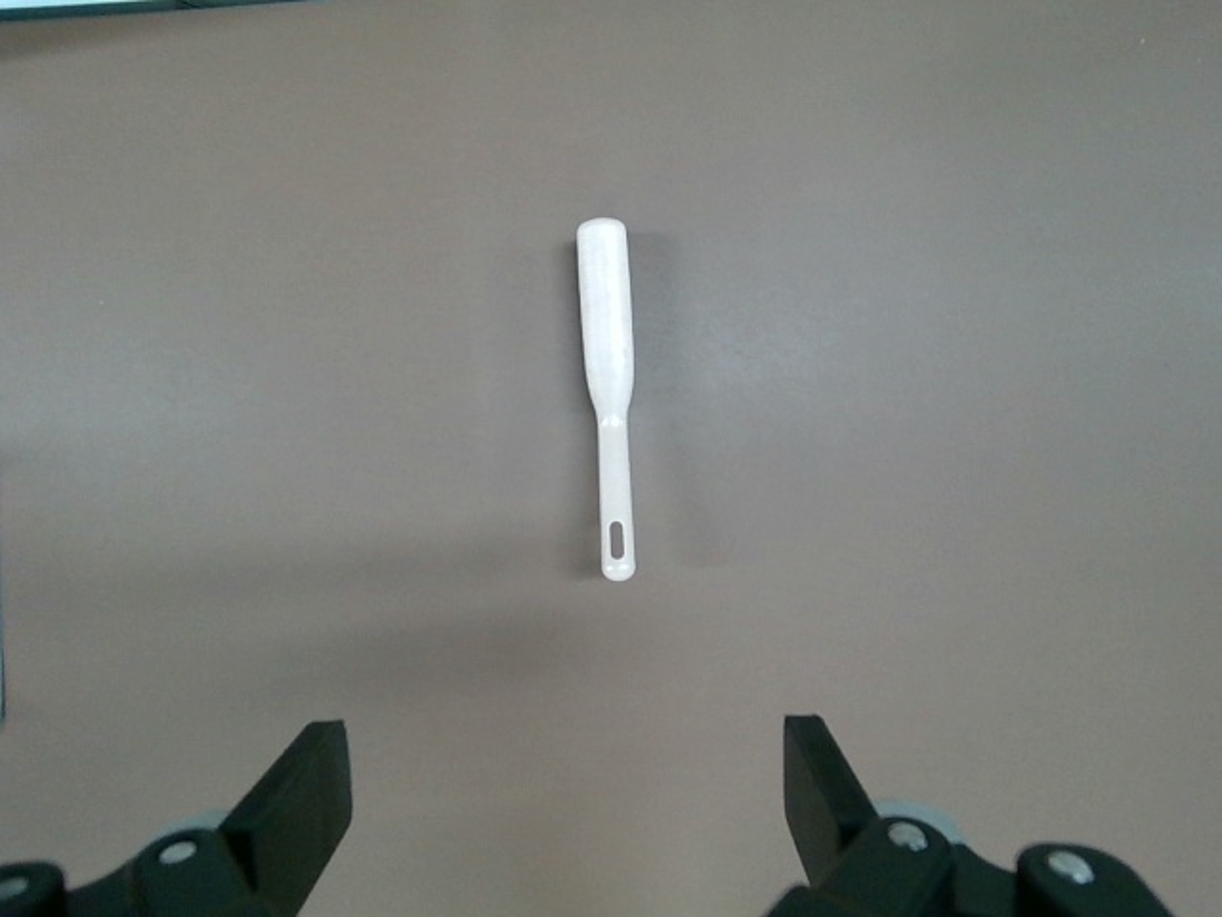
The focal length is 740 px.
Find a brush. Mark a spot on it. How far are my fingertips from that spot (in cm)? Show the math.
Where the fingertips would meet: pixel (566, 730), depth ≈ 16.4 cm
Brush: pixel (608, 394), depth ≈ 56.9 cm
Forward = object depth - fingertip depth = 56.9 - 16.4 = 40.5 cm
Right of the fingertips ≈ 0.5 cm
Down from the fingertips ≈ -11.1 cm
Total distance = √(forward² + right² + down²) = √(40.5² + 0.5² + (-11.1)²) = 42.0 cm
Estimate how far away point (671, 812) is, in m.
0.639
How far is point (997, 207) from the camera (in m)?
0.609
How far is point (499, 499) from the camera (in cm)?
62.5
